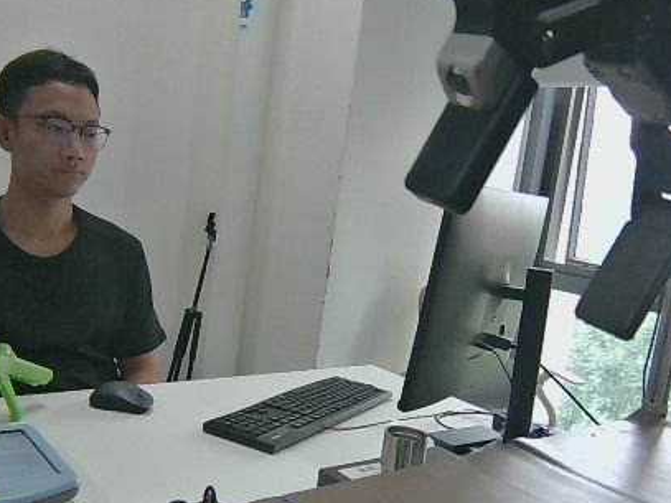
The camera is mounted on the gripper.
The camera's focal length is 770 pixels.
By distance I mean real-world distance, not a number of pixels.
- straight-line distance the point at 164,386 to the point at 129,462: 38 cm
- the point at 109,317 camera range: 141 cm
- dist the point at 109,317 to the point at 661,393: 98 cm
